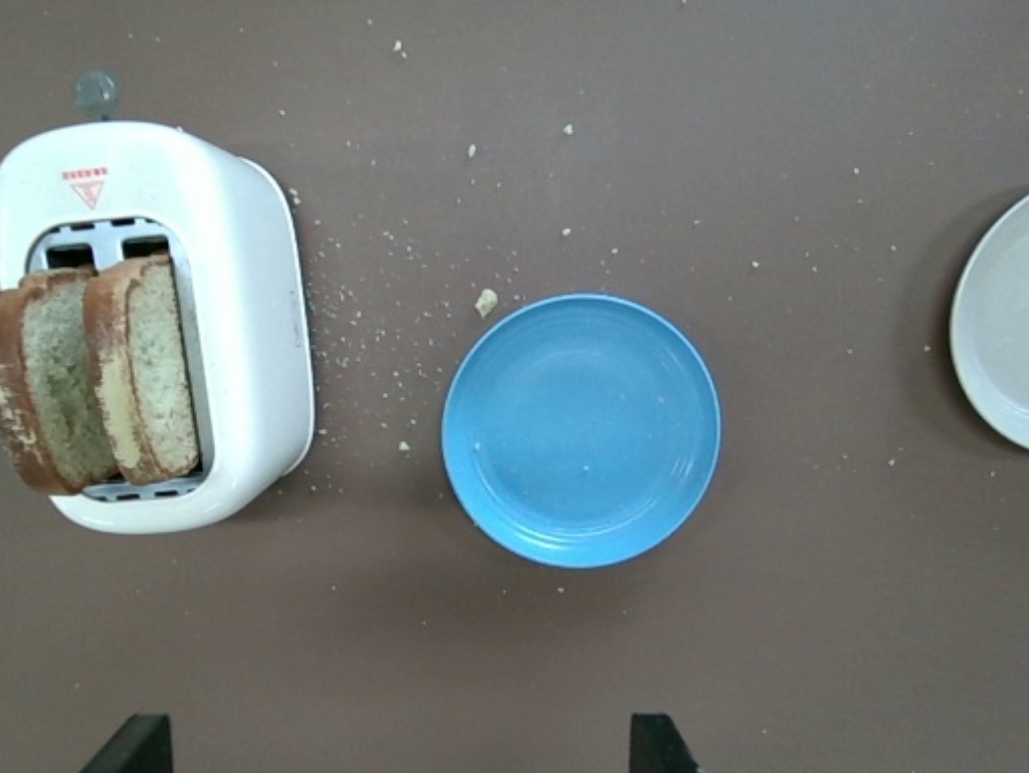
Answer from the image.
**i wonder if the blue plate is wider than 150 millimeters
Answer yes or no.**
Yes

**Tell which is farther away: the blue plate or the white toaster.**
blue plate

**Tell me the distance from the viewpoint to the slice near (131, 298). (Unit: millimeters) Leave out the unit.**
348

